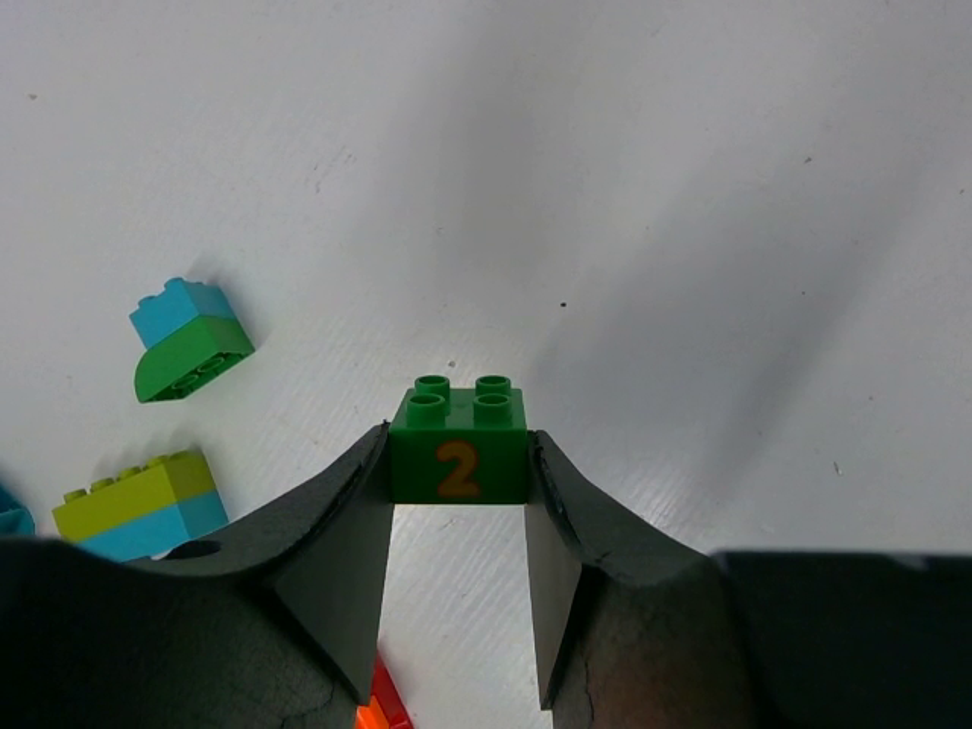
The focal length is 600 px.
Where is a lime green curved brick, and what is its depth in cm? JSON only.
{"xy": [204, 348], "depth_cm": 26.8}
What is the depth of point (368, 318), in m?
0.289
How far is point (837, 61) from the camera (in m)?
0.257
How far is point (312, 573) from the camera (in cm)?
7.3
